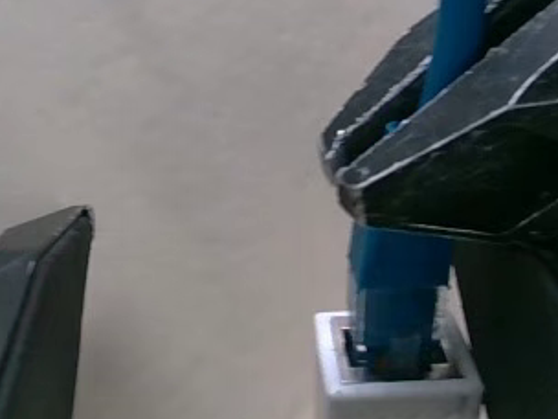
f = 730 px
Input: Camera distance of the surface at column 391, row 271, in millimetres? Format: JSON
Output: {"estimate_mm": 89}
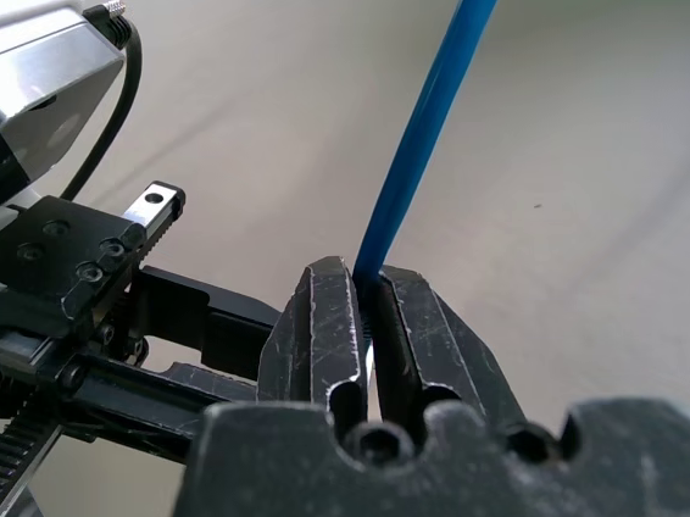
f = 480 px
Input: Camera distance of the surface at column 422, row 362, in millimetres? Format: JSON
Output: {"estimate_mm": 67}
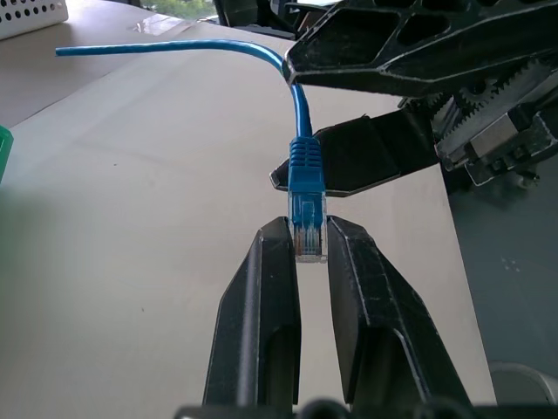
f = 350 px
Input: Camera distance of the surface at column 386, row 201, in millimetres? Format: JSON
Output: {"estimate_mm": 287}
